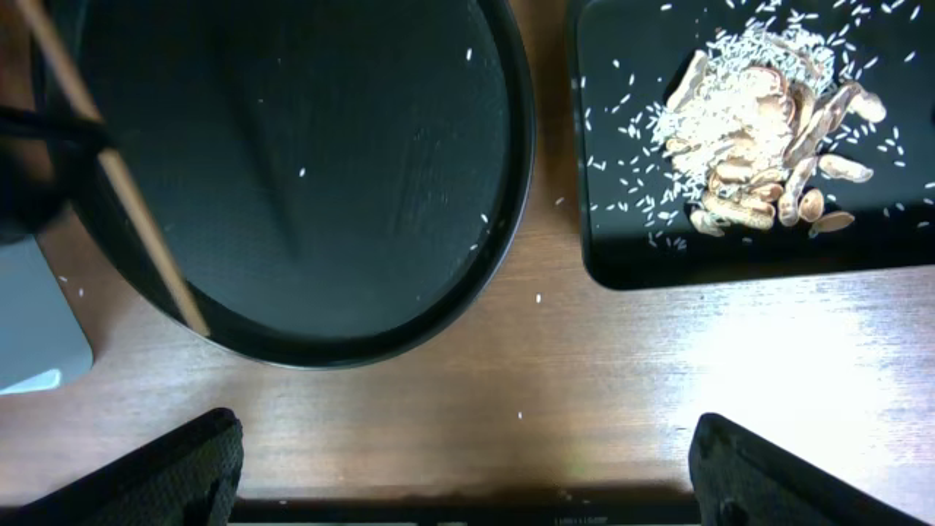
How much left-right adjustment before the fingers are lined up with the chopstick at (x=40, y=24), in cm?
left: 30.6
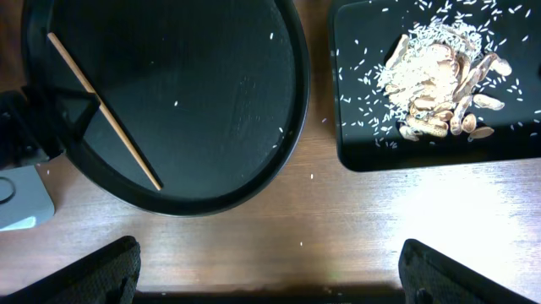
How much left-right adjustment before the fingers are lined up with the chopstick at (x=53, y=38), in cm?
left: 27.8
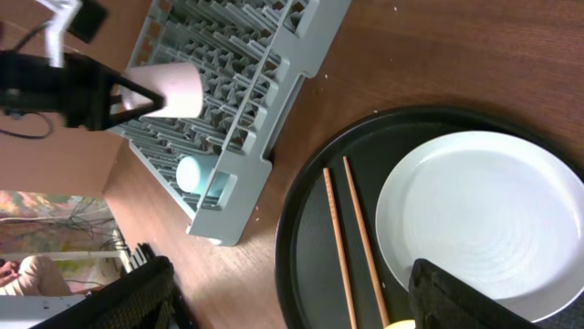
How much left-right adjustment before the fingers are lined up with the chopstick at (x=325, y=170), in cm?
right: 4.9
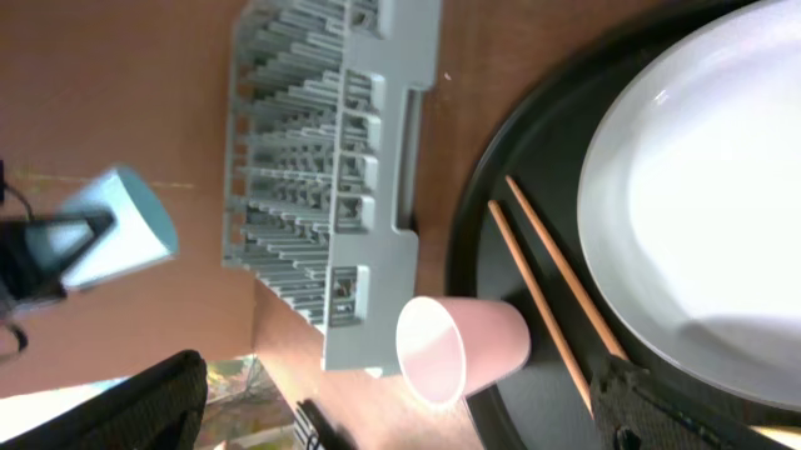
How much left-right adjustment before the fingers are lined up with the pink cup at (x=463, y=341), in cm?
right: 4.3
